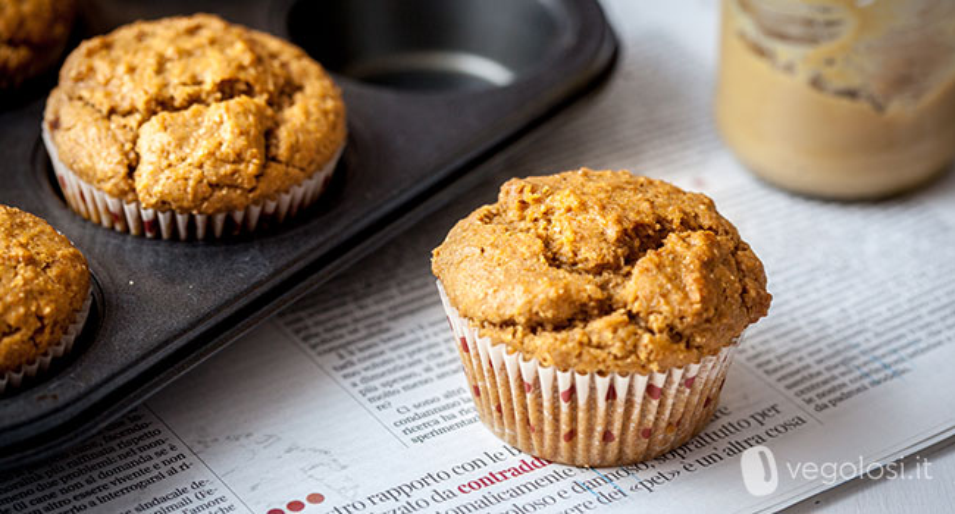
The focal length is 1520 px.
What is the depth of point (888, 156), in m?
0.431
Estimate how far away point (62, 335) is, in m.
0.341
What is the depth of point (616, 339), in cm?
32.9
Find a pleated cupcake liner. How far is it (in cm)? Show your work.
Position in the image: (181, 221)
Opposite edges: (66, 200), (307, 206)
Size in the image = √((307 - 66)² + (206 - 200)²) = 241 px
Real size ≈ 6.0 cm
Depth = focal length · real size / size in the image = 1520 · 6.0 / 241 = 37.8 cm
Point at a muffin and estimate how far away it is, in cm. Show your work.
Position in the image: (597, 313)
Opposite edges: (447, 310), (764, 313)
Size in the image = √((764 - 447)² + (313 - 310)²) = 317 px
Real size ≈ 7.1 cm
Depth = focal length · real size / size in the image = 1520 · 7.1 / 317 = 34.0 cm
